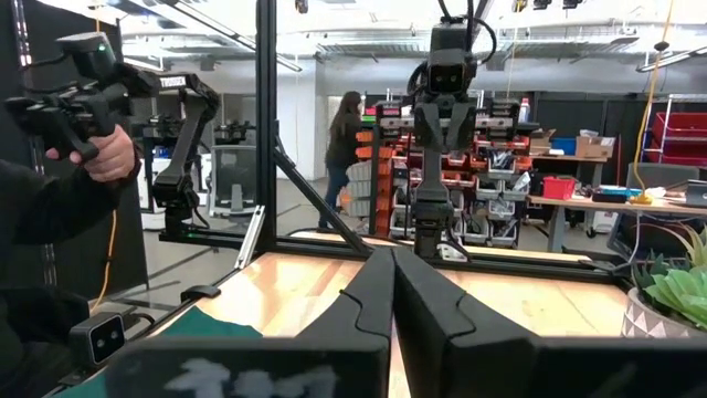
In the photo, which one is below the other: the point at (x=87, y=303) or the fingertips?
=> The point at (x=87, y=303) appears below the fingertips in the photo.
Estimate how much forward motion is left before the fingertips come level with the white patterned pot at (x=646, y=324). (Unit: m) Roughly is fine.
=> Around 0.16 m forward.
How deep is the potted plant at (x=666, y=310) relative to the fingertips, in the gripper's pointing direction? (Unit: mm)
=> 159 mm.
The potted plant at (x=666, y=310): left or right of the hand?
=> Right for the potted plant at (x=666, y=310).
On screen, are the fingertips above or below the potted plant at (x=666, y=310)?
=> In the picture, the fingertips are above the potted plant at (x=666, y=310).
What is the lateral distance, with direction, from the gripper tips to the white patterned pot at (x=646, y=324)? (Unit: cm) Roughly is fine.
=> Estimate: 24 cm to the right.
